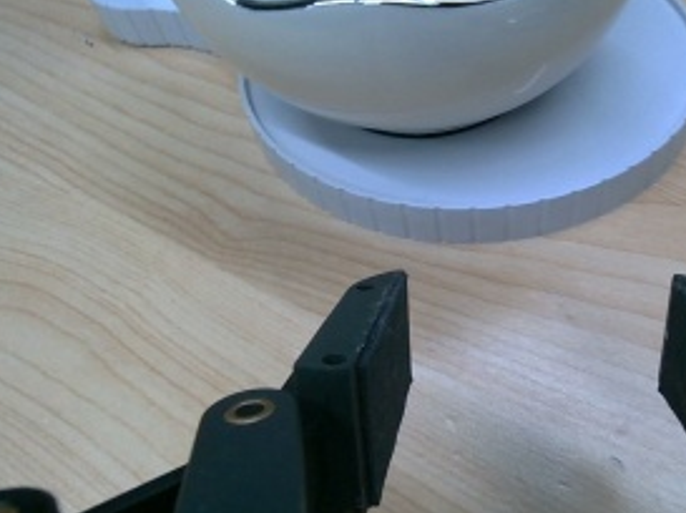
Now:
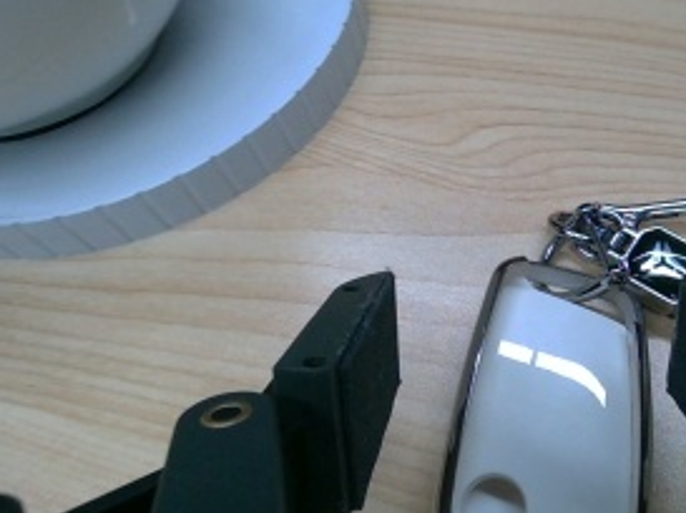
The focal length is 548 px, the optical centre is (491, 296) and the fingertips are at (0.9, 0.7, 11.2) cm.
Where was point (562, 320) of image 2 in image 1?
out of view
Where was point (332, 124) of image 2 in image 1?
[676, 169]
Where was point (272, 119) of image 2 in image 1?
[652, 156]
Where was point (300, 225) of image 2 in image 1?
[658, 253]
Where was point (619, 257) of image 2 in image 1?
out of view
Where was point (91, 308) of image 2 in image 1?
[476, 291]
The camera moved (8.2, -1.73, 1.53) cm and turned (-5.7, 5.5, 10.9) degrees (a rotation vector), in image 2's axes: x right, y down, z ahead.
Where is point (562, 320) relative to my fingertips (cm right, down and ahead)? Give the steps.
Match in image 1: out of view, so can't triangulate
Estimated depth ≈ 12.2 cm
Right of the camera = (x - centre x) · depth / focal length = (562 - 491) · 12.2 / 548 = 1.6 cm
Down from the camera = (y - centre y) · depth / focal length = (320 - 296) · 12.2 / 548 = 0.5 cm
Offset = (right, down, depth) - fingertips = (1.6, 0.5, 12.2) - (0.9, 0.7, 11.2) = (0.7, -0.2, 1.0) cm
Between the fingers? maybe
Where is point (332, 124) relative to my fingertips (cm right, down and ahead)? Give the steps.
Match in image 1: (676, 169)
Lens distortion: small
Corrected for the turn = (676, 169) rotated by (5.7, -5.5, -10.9) degrees = (592, 86)
Shift in x = 592 - 332 = 260 px
Pixels from centre = 592 - 491 = 101 px
Depth = (focal length · move right - pixels from centre · move ahead) / shift = (548 · 8.2 - 101 · 1.53) / 260 = (4493.6 - 154.53) / 260 = 4339.07 / 260 = 16.7 cm
Right of the camera = (x - centre x) · depth / focal length = (332 - 491) · 16.7 / 548 = -4.8 cm
Down from the camera = (y - centre y) · depth / focal length = (124 - 296) · 16.7 / 548 = -5.2 cm
Offset = (right, down, depth) - fingertips = (-4.8, -5.2, 16.7) - (0.9, 0.7, 11.2) = (-5.7, -5.9, 5.5) cm
Between the fingers? no
